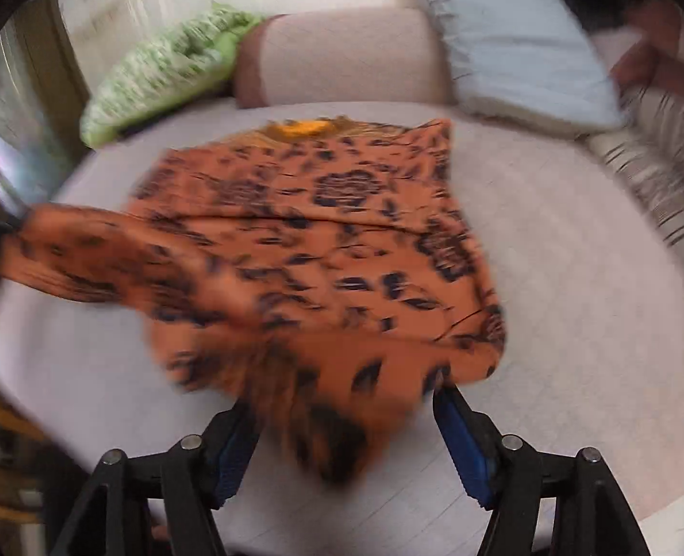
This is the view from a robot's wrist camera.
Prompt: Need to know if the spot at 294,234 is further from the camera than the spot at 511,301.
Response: Yes.

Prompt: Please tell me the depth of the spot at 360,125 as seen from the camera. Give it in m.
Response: Depth: 0.402 m.

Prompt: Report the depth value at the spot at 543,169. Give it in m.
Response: Roughly 0.335 m from the viewpoint.

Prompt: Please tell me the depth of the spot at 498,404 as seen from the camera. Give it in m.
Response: That's 0.176 m.

